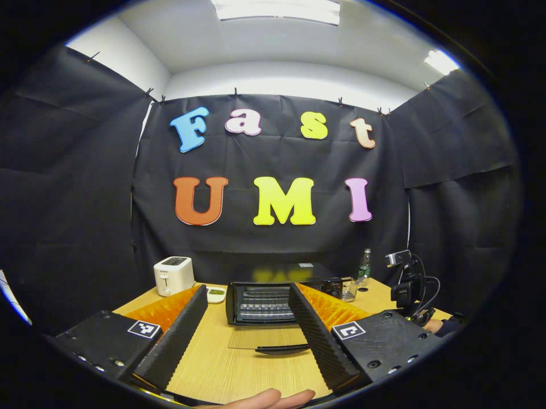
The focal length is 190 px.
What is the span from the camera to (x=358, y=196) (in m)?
1.04

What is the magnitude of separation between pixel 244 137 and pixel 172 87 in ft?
3.14

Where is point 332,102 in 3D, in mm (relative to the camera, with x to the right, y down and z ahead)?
(498, -916, 1179)

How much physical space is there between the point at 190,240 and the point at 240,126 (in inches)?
32.71

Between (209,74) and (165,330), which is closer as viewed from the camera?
(165,330)

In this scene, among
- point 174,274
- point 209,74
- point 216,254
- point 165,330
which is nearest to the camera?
point 165,330

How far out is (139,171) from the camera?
885 millimetres

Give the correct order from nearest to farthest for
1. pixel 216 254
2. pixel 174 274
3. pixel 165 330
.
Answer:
1. pixel 165 330
2. pixel 174 274
3. pixel 216 254

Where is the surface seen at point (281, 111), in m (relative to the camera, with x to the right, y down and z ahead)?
(0.073, -0.720, 1.093)

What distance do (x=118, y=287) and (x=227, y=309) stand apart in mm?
769

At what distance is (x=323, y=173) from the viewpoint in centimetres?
104.7

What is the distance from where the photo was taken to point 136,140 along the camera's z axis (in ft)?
2.74

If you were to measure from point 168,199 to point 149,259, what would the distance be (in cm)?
42.9

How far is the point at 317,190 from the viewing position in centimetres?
102.2

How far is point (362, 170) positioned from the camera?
1075mm

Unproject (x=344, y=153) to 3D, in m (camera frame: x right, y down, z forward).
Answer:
(0.476, -0.378, 1.080)

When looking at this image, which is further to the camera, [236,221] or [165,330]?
[236,221]

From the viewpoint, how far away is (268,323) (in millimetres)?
443

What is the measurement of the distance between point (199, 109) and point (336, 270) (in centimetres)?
146.3

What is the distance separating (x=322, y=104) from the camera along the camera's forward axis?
116.0 centimetres

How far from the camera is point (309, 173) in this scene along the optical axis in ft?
3.40

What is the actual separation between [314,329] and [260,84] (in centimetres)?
156.9

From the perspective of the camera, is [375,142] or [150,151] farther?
[375,142]
